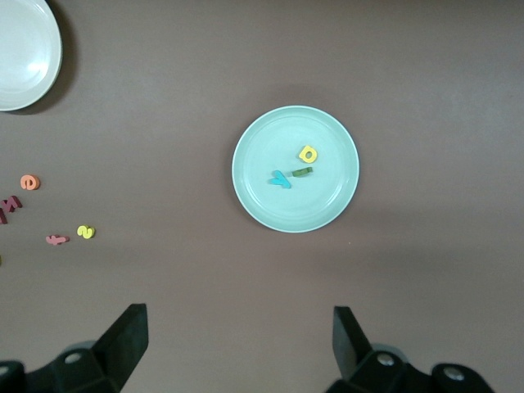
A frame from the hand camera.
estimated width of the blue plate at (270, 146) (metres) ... 0.198
